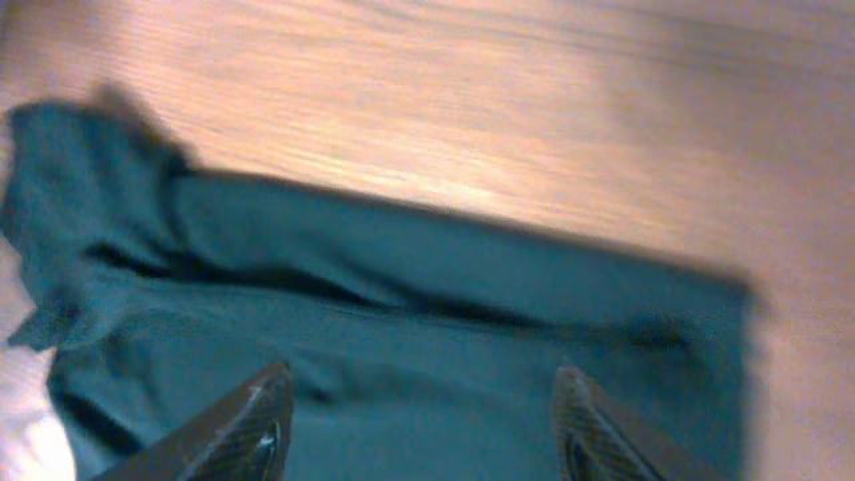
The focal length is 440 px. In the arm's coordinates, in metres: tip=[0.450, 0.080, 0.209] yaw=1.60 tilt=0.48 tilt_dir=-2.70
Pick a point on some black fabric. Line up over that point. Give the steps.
Black fabric: pixel (203, 275)
Spot straight below the gripper: (488, 291)
Offset right in the image ≈ -0.216 m
Offset up in the image ≈ 0.007 m
Image right, in the arm's axes = (cos(yaw), sin(yaw)) = (cos(1.60), sin(1.60)) = (-0.029, 1.000)
Image up, in the arm's axes = (-sin(yaw), cos(yaw)) = (-1.000, -0.029)
Move = offset right × image right + offset up × image up = -0.216 × (-0.029, 1.000) + 0.007 × (-1.000, -0.029) = (-0.001, -0.216) m
Goal = tip + move = (0.450, 0.080) + (-0.001, -0.216) = (0.449, -0.136) m
Distance to move = √((-0.001)² + (-0.216)²) = 0.216 m
Already lined up (within 0.02 m)? 0.216 ≥ 0.02, so no
